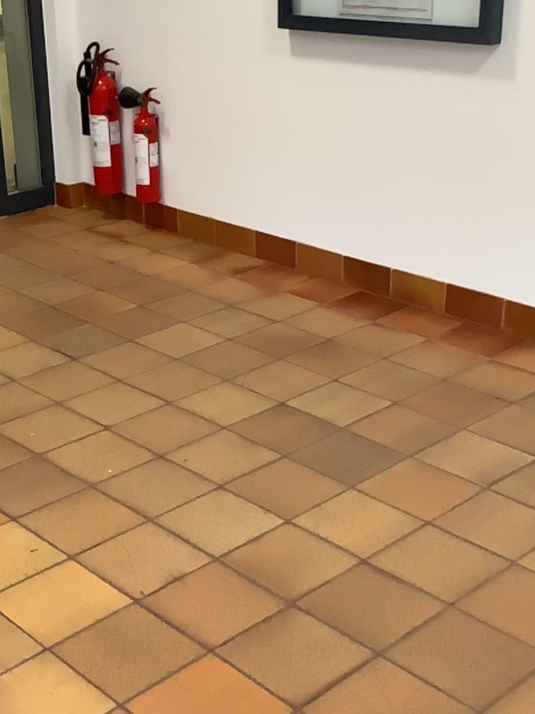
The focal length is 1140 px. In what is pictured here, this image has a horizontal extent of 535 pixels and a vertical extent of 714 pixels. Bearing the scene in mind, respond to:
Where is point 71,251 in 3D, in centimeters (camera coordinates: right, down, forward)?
(-86, -46, 491)

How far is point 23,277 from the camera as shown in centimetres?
459

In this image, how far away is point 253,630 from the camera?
2.48m

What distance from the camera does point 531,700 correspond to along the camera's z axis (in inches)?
90.0

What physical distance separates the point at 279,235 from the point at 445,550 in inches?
90.9

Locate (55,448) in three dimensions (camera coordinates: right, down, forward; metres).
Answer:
(-0.61, 0.26, 3.23)

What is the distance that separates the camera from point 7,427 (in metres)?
3.35

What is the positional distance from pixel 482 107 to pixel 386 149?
46cm

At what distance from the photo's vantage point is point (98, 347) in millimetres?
3948

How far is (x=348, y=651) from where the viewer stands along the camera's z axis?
2422 millimetres

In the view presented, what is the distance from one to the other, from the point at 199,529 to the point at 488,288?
177 cm

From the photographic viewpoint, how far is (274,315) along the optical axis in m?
4.25

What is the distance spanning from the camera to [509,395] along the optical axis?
3615mm

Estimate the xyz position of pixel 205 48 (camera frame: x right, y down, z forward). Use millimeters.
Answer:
(-264, -1307, 4781)

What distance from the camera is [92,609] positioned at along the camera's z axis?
2537 mm
